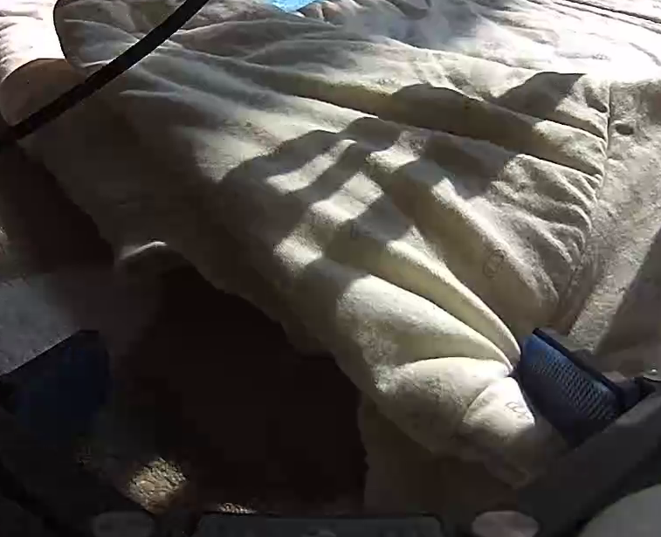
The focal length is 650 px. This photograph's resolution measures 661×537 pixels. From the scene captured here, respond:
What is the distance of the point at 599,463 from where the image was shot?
0.228 ft

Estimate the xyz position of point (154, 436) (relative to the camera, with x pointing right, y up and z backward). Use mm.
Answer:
(-43, -42, -154)

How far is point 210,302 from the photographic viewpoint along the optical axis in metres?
0.191

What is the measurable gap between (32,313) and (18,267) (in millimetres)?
23

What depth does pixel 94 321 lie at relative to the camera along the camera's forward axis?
0.603ft

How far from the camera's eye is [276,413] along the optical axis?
0.524 ft

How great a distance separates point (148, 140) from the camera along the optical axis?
0.188 metres

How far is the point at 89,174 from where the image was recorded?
19.9cm

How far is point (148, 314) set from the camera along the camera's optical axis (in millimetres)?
187

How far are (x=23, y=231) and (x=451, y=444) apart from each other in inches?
6.57

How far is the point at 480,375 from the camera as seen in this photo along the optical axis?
11.8 cm

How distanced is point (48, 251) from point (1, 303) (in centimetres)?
2.7

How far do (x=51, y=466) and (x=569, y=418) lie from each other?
0.079m

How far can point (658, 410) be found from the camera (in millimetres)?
80

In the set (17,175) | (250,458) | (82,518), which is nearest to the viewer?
(82,518)

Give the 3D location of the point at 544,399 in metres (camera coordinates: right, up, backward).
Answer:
(0.038, -0.024, -0.110)

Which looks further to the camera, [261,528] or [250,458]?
[250,458]

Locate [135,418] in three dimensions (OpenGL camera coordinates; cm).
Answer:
(-4.9, -3.9, -15.7)

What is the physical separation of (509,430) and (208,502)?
7.0cm

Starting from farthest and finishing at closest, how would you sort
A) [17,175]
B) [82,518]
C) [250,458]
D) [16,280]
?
1. [17,175]
2. [16,280]
3. [250,458]
4. [82,518]

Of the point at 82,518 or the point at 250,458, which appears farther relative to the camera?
the point at 250,458

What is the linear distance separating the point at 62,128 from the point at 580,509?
20.5 cm

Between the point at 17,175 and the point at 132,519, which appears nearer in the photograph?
the point at 132,519
